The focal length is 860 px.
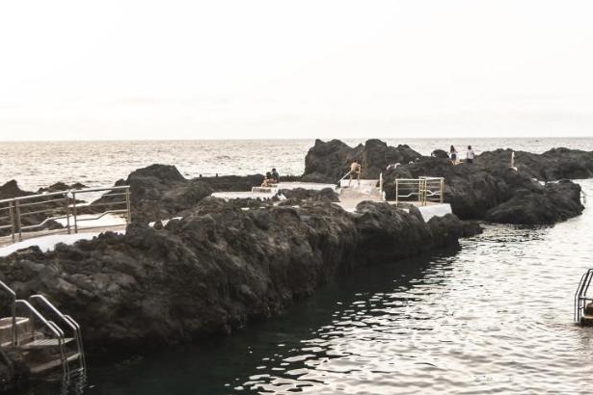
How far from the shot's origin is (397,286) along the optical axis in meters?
36.5

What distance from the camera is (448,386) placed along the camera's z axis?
2058cm

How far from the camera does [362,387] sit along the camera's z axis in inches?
820

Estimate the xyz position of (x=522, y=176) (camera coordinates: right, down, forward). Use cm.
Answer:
(1987, -181, 7413)

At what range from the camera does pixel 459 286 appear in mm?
35719

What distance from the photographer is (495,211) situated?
209 feet

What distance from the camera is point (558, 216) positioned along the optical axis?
6318 cm

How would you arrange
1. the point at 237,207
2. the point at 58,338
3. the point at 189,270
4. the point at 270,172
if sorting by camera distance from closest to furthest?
the point at 58,338 < the point at 189,270 < the point at 237,207 < the point at 270,172

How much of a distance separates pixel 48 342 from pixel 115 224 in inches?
322

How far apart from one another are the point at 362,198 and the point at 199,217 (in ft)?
82.1

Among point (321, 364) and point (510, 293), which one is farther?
point (510, 293)

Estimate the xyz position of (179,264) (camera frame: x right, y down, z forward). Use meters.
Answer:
(-3.51, 2.04, 26.45)

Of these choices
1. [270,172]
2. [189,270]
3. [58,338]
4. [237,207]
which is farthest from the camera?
[270,172]

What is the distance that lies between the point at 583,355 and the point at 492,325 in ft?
15.7

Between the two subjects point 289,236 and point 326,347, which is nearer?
point 326,347

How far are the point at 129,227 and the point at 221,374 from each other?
673cm

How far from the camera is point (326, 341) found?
2623 cm

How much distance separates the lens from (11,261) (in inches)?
947

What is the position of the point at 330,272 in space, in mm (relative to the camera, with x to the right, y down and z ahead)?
(1484, 3241, 37150)

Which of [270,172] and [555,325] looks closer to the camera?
[555,325]

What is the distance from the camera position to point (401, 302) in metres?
32.7

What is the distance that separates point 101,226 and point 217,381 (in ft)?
30.2

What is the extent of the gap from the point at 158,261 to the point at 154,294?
1107mm
